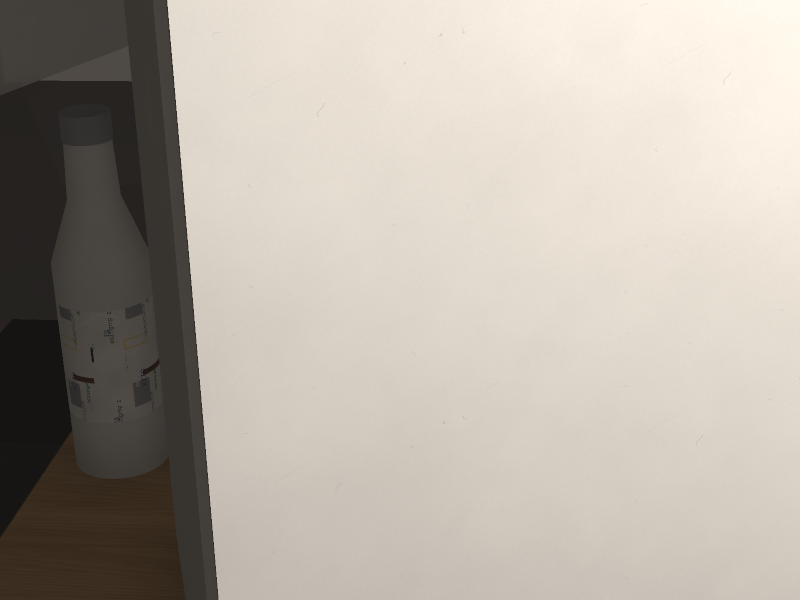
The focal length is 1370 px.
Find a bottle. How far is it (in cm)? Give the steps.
Position in the image: (105, 309)
Opposite edges: (84, 104), (121, 477)
Span in pixels = √((121 − 84)² + (477 − 104)²) = 375 px
Actual span ≈ 23.5 cm
Depth = focal length × actual span ÷ span in pixels = 1370 × 23.5 ÷ 375 = 85.9 cm
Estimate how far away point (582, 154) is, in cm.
41.0
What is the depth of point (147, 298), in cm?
84.0
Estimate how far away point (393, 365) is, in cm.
42.3
